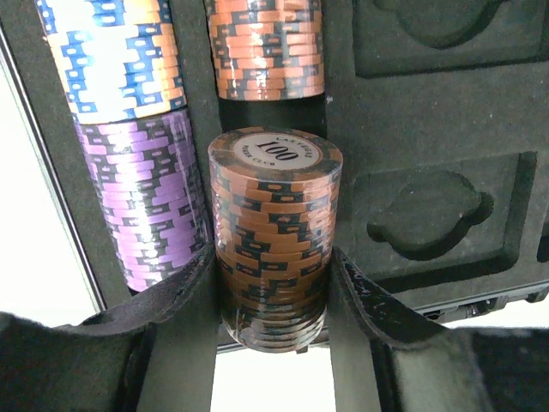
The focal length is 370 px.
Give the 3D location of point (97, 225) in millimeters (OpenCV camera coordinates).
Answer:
(-71, 8, 152)

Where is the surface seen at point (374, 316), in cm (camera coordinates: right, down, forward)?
(2.1, 2.3, 7.6)

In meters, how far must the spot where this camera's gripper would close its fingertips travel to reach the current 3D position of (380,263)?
0.070

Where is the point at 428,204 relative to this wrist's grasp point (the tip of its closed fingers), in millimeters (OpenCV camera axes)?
(79, -19, 41)

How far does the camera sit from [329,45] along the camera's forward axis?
13.5cm

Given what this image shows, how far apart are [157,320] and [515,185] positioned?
186mm

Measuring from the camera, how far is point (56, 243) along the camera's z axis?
0.207m

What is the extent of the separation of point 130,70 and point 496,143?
0.151 m

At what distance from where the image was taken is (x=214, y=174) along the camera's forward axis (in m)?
0.106

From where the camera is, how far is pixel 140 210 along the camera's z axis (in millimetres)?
135

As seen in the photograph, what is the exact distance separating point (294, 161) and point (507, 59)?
11.9cm

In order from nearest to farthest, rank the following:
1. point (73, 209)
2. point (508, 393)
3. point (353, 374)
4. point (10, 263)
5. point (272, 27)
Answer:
point (508, 393) < point (353, 374) < point (272, 27) < point (73, 209) < point (10, 263)

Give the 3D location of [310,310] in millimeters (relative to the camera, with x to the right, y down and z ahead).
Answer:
(12, 35, 123)

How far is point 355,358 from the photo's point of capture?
0.070m

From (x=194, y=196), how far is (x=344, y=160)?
0.063 metres

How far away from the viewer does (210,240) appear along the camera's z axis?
0.513ft

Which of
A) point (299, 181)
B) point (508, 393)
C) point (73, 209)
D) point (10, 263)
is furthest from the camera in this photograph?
point (10, 263)

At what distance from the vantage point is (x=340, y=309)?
95 mm

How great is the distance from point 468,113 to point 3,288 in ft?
0.843

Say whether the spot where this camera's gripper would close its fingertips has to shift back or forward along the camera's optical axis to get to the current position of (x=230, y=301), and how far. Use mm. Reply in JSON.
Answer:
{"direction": "back", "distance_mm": 26}

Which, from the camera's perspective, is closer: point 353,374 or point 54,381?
point 54,381

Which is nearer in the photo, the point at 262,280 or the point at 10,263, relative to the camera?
the point at 262,280

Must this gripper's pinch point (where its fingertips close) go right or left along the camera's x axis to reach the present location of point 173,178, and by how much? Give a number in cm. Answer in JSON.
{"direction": "left", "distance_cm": 3.8}

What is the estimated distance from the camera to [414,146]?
0.510 feet

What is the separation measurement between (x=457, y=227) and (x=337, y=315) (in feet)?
0.438

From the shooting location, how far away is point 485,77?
0.485 ft
